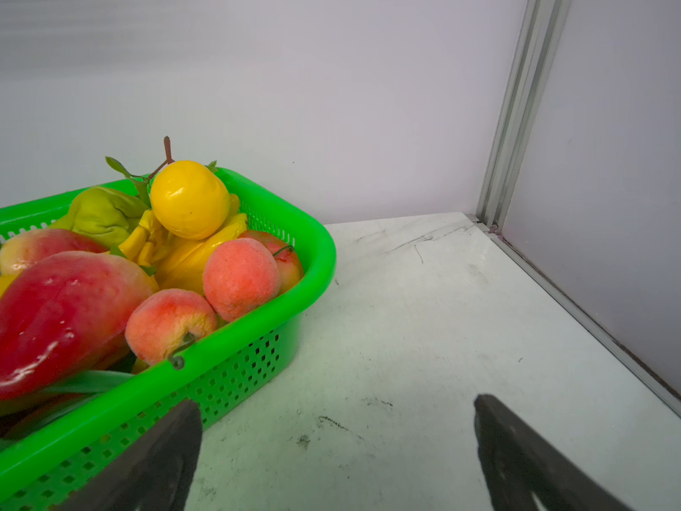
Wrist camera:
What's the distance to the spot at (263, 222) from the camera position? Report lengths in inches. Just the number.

10

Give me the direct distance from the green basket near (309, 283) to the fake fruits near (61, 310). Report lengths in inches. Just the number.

5

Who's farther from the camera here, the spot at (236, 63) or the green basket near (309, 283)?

spot at (236, 63)

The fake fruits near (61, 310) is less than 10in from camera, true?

yes

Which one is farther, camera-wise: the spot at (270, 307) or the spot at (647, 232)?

spot at (647, 232)

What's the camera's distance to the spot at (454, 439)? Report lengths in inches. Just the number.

8

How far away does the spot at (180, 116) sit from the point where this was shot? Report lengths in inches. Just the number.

13

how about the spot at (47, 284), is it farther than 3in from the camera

yes

